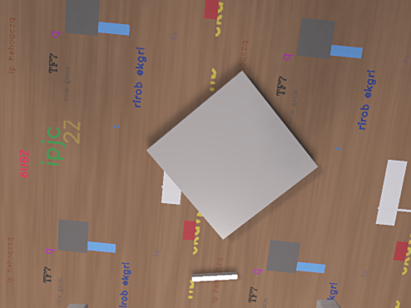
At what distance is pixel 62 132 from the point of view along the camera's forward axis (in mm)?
250

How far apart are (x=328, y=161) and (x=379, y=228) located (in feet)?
0.205

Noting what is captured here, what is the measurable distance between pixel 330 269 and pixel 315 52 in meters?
0.153

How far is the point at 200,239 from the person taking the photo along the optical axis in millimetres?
266

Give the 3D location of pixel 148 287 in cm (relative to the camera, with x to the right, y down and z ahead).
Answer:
(-4.2, 9.8, 27.2)

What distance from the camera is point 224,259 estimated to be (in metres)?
0.269

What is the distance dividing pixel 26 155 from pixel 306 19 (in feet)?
0.684

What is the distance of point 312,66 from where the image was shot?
0.245m

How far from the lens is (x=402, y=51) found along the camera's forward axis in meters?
0.244

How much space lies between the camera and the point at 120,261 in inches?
10.56

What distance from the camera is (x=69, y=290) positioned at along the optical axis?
0.272 metres

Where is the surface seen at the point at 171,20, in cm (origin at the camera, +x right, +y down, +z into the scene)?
(-2.2, -8.6, 23.8)

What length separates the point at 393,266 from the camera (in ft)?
0.891

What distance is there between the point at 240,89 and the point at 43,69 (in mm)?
130
